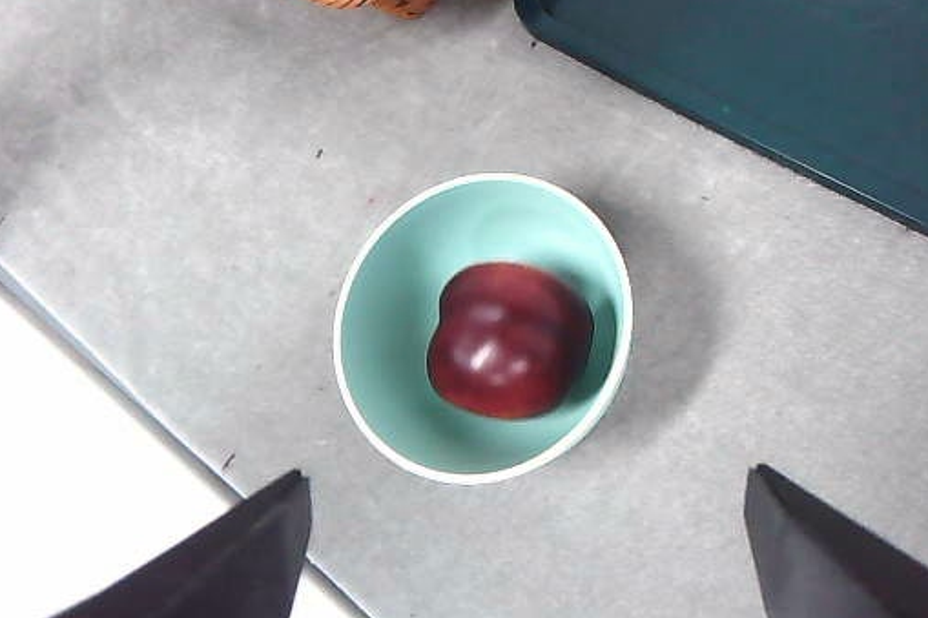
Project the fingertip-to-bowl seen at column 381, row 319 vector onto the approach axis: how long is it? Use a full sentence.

For the fingertips to be even with the bowl seen at column 381, row 319, the arm must advance 21.9 cm.

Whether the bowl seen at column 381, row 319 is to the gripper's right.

No

